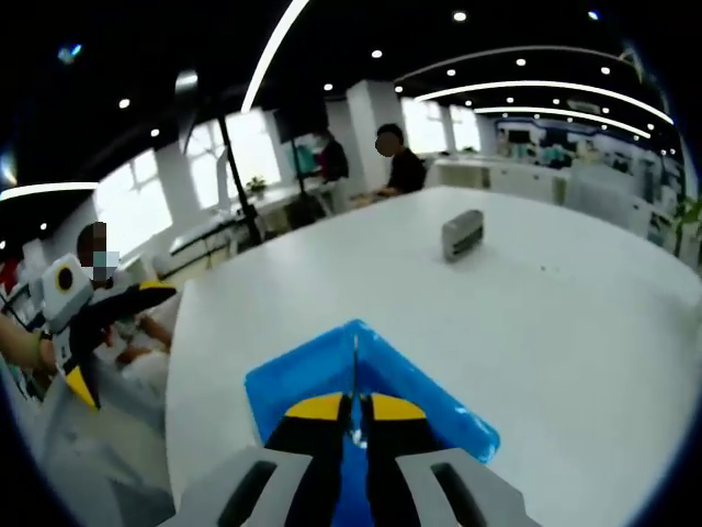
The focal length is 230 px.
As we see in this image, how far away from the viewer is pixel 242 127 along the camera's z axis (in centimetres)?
307.9

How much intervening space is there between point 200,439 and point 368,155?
4049 mm

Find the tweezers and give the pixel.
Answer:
[354,370]

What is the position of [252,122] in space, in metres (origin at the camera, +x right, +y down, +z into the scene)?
(-1.778, -2.764, 3.116)

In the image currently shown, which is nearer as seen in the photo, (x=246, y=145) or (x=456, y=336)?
(x=456, y=336)

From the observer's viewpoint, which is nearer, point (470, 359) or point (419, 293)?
point (470, 359)

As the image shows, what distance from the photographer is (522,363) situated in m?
0.180

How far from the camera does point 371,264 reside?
1.422 feet

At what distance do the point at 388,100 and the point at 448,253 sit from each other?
3872 mm

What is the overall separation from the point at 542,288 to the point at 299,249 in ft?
1.748

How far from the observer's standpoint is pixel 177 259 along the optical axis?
3292 millimetres

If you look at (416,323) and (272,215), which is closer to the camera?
(416,323)

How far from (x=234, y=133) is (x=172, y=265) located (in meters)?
2.580

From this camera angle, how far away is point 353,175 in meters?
4.201

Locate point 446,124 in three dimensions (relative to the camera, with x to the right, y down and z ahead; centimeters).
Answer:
(227.8, -380.2, 444.2)

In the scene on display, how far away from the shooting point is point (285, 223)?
2622 millimetres

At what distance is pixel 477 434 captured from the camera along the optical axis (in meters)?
0.103

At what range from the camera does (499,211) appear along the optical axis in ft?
1.937
